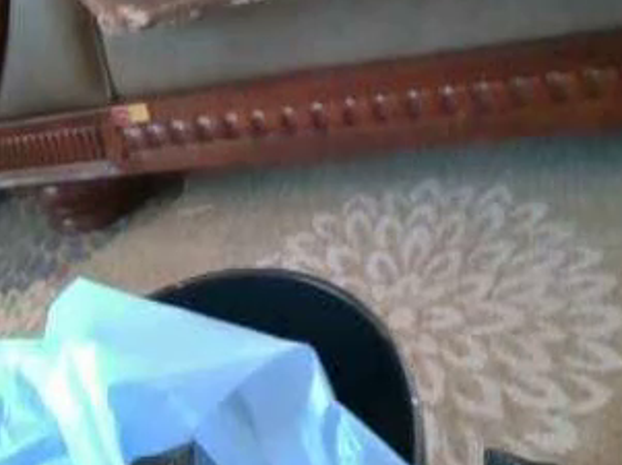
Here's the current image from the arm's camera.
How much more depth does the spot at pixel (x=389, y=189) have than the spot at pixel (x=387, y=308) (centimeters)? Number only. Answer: 17.1
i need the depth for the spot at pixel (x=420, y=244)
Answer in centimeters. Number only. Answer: 82.6
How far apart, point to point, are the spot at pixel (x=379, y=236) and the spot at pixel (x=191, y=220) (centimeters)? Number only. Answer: 30.0
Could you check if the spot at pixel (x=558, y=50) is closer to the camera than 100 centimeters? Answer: Yes
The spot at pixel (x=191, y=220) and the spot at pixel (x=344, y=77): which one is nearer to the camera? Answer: spot at pixel (x=344, y=77)
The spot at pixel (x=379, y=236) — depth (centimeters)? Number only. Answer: 86.0
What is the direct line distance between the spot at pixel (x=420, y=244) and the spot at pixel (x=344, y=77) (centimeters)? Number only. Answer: 17.8
